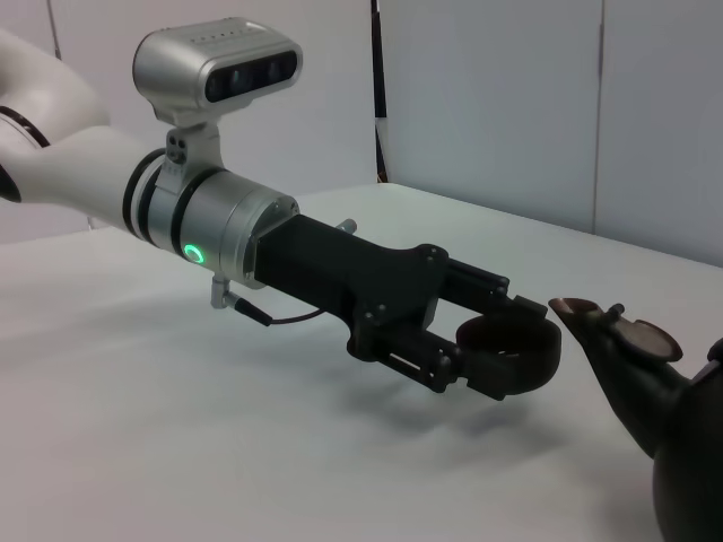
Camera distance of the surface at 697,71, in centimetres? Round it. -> 57 centimetres
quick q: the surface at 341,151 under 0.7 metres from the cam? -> no
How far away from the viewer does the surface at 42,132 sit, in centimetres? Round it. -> 38 centimetres
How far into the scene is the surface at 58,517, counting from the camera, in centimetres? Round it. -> 31 centimetres
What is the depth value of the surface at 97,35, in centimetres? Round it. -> 75 centimetres
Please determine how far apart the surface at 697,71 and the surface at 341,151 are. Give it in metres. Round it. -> 0.49 metres
